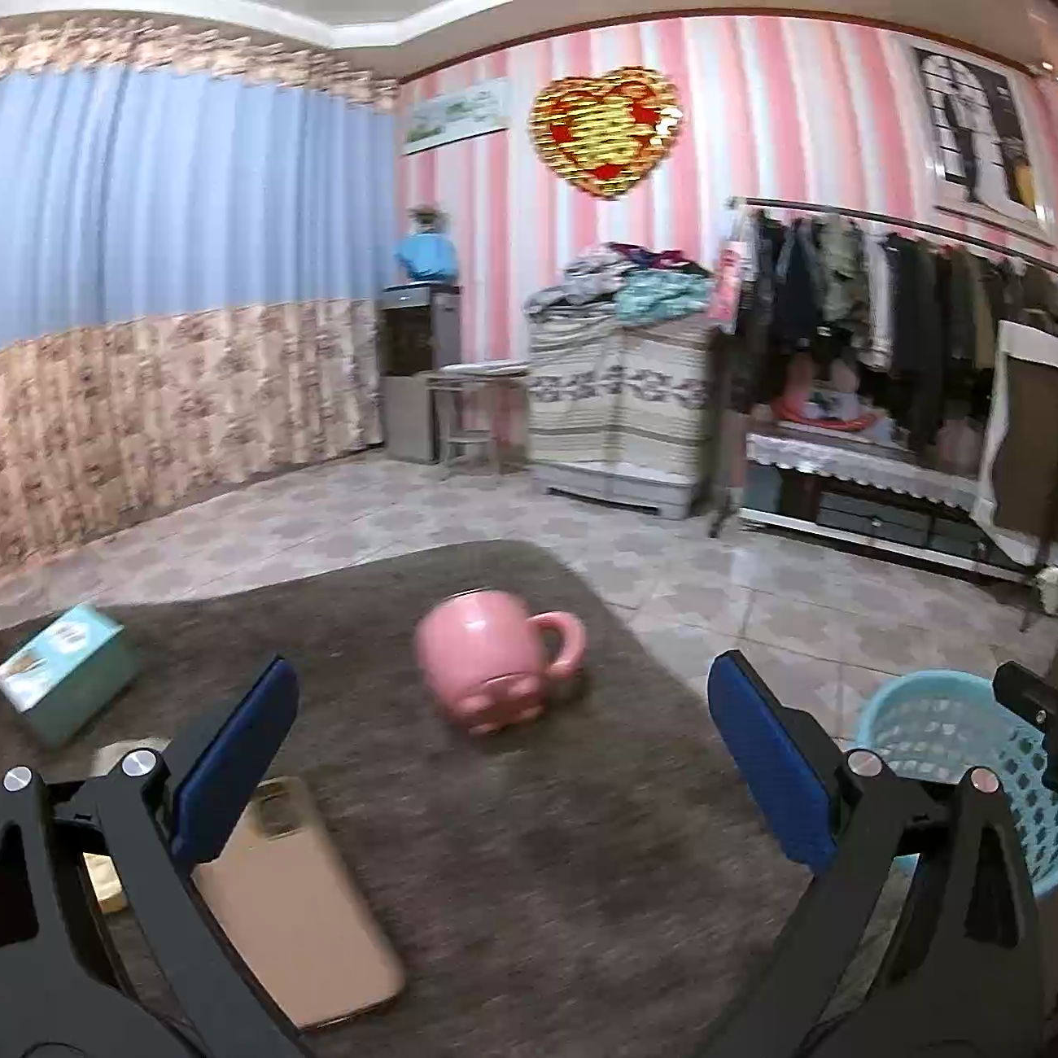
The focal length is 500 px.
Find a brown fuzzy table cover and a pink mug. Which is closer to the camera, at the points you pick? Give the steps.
Brown fuzzy table cover: pixel (581, 880), depth ≈ 19.8 cm
Pink mug: pixel (475, 644), depth ≈ 29.5 cm
Comparison: 19.8 < 29.5
Closer: brown fuzzy table cover
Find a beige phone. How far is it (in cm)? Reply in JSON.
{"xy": [296, 904], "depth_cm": 17.5}
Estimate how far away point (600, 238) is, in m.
2.23
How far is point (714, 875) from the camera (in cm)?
18.8
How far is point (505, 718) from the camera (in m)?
0.29
